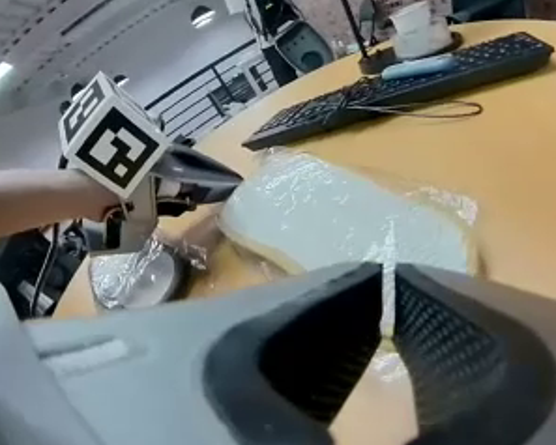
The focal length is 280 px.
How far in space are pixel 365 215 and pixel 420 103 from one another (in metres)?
0.186

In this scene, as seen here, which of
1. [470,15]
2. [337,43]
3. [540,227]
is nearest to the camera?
[540,227]

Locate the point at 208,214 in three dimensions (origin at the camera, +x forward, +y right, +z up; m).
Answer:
(0.409, -0.093, 0.009)

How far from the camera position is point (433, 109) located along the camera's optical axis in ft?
0.839

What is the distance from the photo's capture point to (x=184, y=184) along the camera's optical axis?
31.7 cm

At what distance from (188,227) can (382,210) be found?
0.996ft

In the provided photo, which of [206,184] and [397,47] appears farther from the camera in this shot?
[397,47]

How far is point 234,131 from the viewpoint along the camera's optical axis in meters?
0.684

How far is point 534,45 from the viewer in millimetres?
165

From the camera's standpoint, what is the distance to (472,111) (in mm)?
213

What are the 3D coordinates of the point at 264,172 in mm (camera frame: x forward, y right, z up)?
(312, -15, 52)

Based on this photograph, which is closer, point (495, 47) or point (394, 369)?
point (394, 369)

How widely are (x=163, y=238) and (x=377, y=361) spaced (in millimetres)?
294

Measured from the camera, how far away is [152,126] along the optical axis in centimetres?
24.7

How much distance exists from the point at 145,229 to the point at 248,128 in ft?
1.344

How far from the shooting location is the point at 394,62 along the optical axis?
15.44 inches

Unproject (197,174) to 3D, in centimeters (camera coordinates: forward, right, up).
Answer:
(32.3, -8.9, 4.8)

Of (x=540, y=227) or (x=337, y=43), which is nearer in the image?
(x=540, y=227)

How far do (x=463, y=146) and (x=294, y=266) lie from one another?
0.165 metres

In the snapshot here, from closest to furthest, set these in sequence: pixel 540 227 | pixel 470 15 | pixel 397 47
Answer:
pixel 540 227
pixel 397 47
pixel 470 15

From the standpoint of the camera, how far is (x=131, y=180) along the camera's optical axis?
0.258m

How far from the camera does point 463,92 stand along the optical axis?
0.239 m

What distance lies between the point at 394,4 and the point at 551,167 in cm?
237.3
